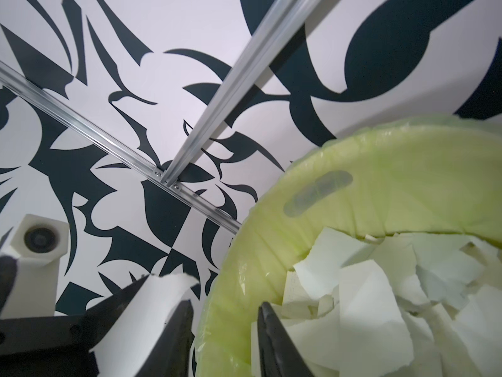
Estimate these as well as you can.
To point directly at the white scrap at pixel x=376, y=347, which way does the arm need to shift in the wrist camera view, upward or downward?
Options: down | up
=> down
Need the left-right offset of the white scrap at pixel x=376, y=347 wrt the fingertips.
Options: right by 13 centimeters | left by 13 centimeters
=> right by 13 centimeters
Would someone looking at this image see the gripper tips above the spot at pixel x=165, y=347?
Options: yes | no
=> yes
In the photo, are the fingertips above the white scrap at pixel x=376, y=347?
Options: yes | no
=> yes
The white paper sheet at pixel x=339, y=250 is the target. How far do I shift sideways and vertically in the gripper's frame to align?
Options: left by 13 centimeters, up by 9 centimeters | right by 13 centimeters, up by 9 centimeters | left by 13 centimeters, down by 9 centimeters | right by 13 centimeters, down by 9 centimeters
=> right by 13 centimeters, down by 9 centimeters
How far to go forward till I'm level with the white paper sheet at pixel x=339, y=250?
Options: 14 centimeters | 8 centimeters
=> 14 centimeters
